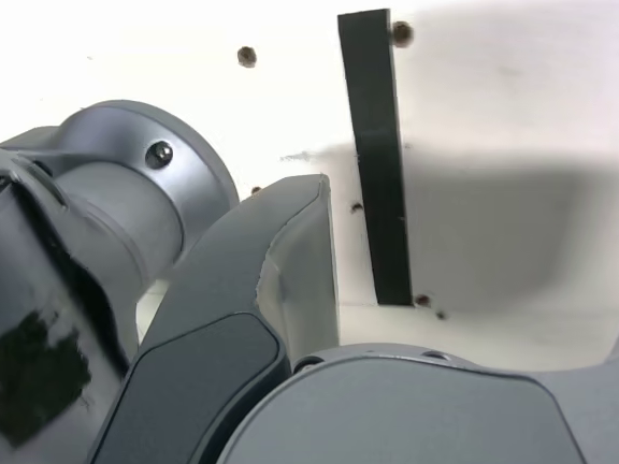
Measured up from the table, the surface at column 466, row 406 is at 138 millimeters.
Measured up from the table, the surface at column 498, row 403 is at 137 millimeters.
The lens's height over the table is 173 millimeters.
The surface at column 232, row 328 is 128 millimeters above the table.
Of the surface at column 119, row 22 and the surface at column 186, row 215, the surface at column 186, row 215 is higher.
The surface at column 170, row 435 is 147 millimeters above the table.
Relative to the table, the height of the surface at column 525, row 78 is 0 millimeters.
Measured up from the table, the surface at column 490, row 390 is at 136 millimeters.
